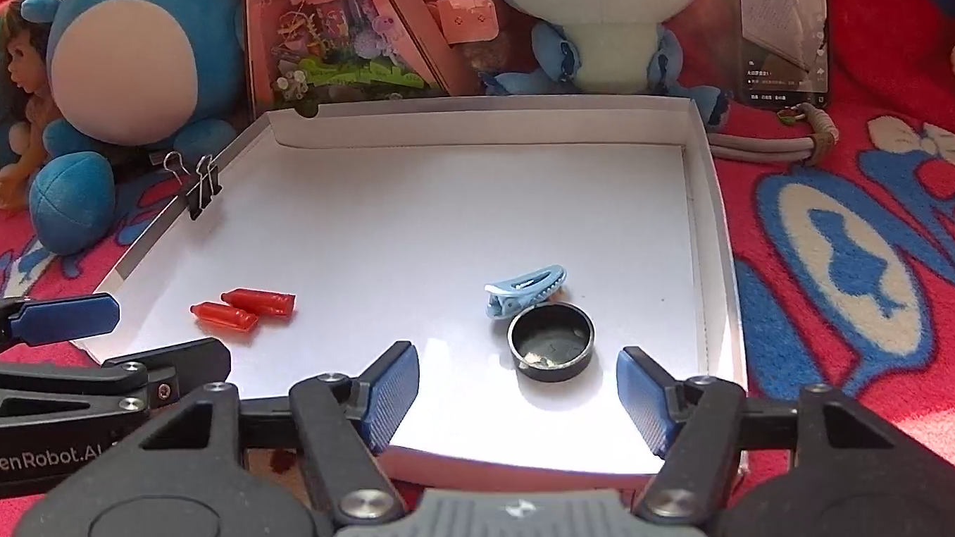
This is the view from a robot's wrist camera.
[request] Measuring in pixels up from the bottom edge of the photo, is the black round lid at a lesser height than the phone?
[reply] yes
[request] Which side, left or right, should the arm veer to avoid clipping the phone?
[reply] left
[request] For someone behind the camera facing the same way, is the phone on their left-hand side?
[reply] no
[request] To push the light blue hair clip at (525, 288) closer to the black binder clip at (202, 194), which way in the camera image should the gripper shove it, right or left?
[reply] left
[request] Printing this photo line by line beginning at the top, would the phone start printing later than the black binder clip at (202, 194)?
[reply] no
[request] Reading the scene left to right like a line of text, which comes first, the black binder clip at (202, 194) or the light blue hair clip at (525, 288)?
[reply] the black binder clip
